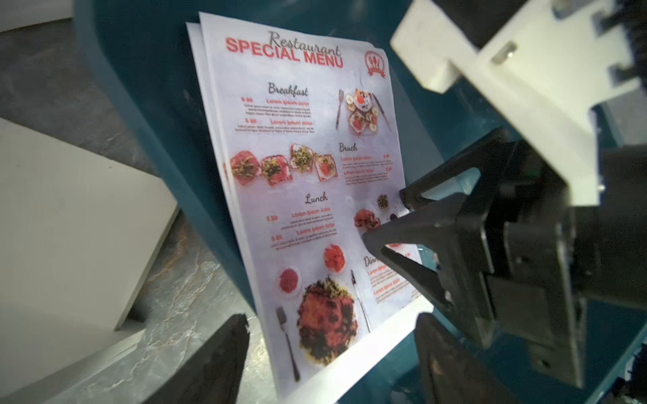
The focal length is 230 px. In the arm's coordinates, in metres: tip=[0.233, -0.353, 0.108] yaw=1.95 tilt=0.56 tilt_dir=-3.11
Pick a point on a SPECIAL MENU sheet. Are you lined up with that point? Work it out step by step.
SPECIAL MENU sheet: at (297, 96)
Spot straight below the gripper: (311, 291)
Gap right in the image: about -0.007 m
Gap up in the image: about 0.122 m
Image right, in the arm's axes = (cos(yaw), sin(yaw)) = (cos(1.95), sin(1.95)) = (-0.370, 0.929)
Image up, in the arm's axes = (-sin(yaw), cos(yaw)) = (-0.929, -0.370)
Move = gap right * image right + gap up * image up = -0.007 * (-0.370, 0.929) + 0.122 * (-0.929, -0.370) = (-0.111, -0.052) m
Target = tip + move = (0.233, -0.353) + (-0.111, -0.052) = (0.122, -0.405) m
Distance to move = sqrt((-0.111)^2 + (-0.052)^2) = 0.123 m
Lined up (within 0.02 m)? 0.123 >= 0.02, so no
